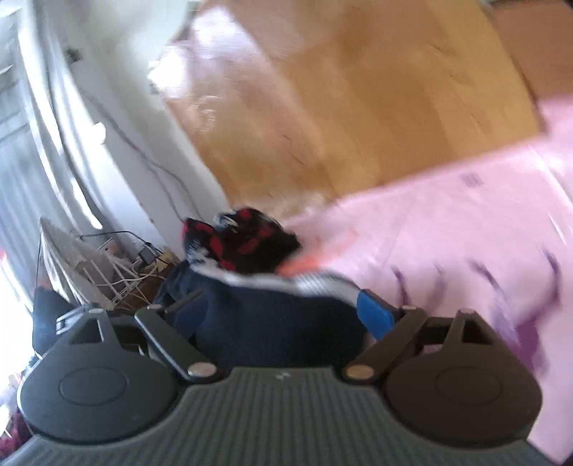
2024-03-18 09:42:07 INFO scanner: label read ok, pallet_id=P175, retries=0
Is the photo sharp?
No, it looks soft and somewhat blurry.
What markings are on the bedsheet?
Scattered purple, plant-like shapes
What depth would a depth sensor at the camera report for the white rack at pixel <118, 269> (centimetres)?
74.0
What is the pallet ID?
The pallet ID is P175.
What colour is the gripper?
The gripper is black.
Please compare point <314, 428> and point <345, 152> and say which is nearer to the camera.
point <314, 428>
